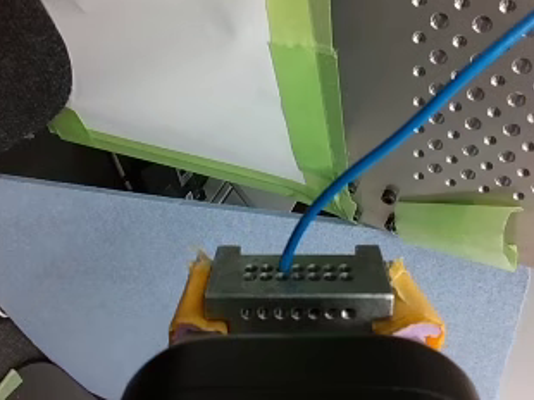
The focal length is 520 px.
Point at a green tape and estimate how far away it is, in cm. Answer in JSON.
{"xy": [467, 231], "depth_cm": 34.0}
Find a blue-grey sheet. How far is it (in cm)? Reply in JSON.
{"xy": [76, 252], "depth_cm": 55.6}
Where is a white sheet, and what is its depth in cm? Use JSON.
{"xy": [174, 88], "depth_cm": 39.2}
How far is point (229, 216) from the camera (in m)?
0.44
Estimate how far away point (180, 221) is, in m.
0.46
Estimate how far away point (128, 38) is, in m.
0.38
